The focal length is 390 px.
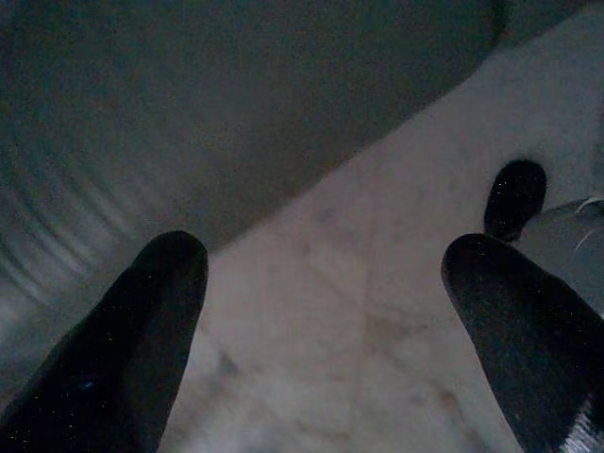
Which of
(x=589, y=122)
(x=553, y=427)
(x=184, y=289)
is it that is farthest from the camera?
(x=589, y=122)

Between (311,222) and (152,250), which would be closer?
(152,250)

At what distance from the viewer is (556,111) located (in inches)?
22.21

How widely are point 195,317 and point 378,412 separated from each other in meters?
0.71

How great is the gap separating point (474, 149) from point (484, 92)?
7.9 centimetres

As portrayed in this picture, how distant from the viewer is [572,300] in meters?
0.07

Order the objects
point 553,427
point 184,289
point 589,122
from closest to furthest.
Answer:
point 553,427
point 184,289
point 589,122

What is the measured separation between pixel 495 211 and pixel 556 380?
594mm

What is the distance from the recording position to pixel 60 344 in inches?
2.46

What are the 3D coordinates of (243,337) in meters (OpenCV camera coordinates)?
(-0.107, 0.195, 0.670)

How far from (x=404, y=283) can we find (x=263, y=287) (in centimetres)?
23.4

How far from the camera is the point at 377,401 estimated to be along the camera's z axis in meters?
0.70

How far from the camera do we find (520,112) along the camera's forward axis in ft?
1.90

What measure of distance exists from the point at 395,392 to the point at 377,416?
2.38 inches

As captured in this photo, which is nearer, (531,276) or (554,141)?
(531,276)

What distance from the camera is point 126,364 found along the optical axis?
2.35 inches

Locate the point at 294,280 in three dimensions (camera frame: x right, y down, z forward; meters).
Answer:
(-0.017, 0.090, 0.632)

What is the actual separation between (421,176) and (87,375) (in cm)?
56.0

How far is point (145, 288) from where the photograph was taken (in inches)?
2.96

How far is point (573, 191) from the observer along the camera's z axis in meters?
0.56

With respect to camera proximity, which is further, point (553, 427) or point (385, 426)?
point (385, 426)

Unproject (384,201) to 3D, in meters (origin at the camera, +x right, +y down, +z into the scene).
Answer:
(0.120, -0.037, 0.583)

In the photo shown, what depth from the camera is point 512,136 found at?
0.58m
